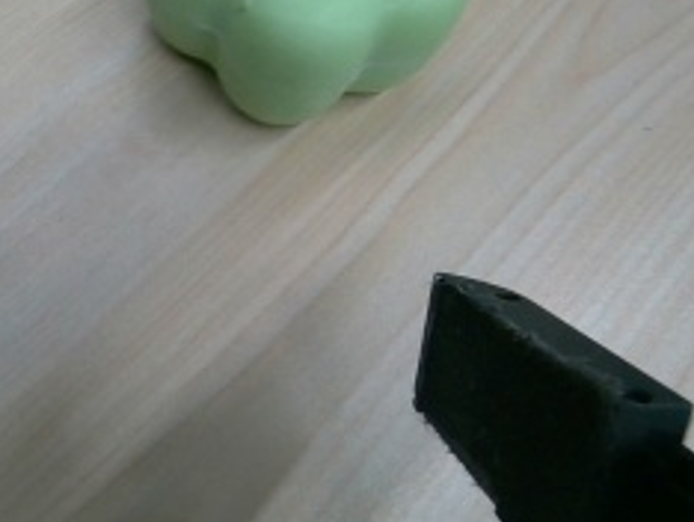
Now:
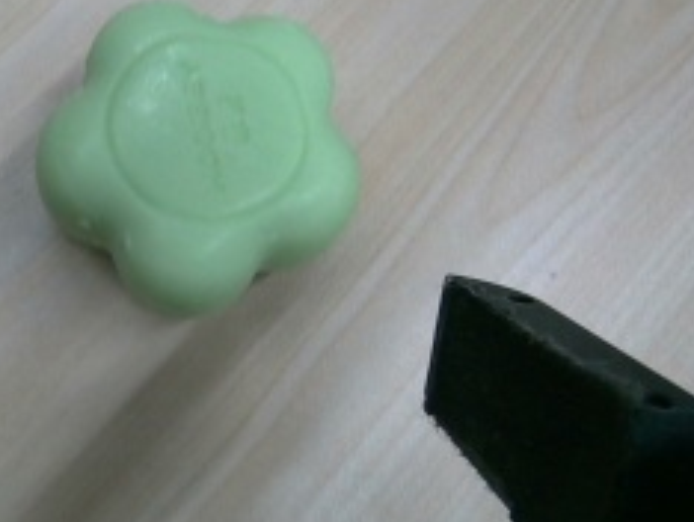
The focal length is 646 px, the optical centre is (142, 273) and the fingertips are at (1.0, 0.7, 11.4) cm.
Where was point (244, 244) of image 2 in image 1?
[365, 9]
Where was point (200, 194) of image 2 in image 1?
out of view
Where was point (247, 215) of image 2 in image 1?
out of view
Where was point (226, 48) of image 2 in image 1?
out of view
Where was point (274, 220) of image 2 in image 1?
out of view
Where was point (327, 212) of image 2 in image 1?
out of view
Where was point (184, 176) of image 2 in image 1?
out of view
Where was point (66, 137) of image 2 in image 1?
out of view
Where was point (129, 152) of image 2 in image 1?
out of view
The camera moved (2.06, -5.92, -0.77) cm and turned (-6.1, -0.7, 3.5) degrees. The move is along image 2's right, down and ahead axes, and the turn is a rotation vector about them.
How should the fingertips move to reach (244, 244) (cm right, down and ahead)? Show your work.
Same point in image 1: (365, 9)
Lens distortion: small
Without the rotation = (365, 9) rotated by (6.1, 0.7, -3.5) degrees = (366, -91)
Shift in y = -91 - 244 = -335 px
Pixels from centre = -91 - 273 = -364 px
Depth = (focal length × move down - pixels from centre × move ahead) / shift = (646 × (-5.92) - (-364) × (-0.77)) / (-335) = (-3824.32 - 280.28) / (-335) = -4104.6 / (-335) = 12.3 cm
Right of the camera = (x - centre x) × depth / focal length = (244 - 142) × 12.3 / 646 = 1.9 cm
Down from the camera = (y - centre y) × depth / focal length = (244 - 273) × 12.3 / 646 = -0.6 cm
From the fingertips = (right, down, depth) - fingertips = (1.9, -0.6, 12.3) - (1.0, 0.7, 11.4) = (0.9, -1.3, 0.9) cm
Between the fingers? maybe
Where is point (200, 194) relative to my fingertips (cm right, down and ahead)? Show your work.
Same point in image 1: out of view, so can't triangulate
Depth ≈ 12.0 cm
Right of the camera = (x - centre x) × depth / focal length = (200 - 142) × 12.0 / 646 = 1.1 cm
Down from the camera = (y - centre y) × depth / focal length = (194 - 273) × 12.0 / 646 = -1.5 cm
From the fingertips = (right, down, depth) - fingertips = (1.1, -1.5, 12.0) - (1.0, 0.7, 11.4) = (0.1, -2.2, 0.6) cm
Between the fingers? no
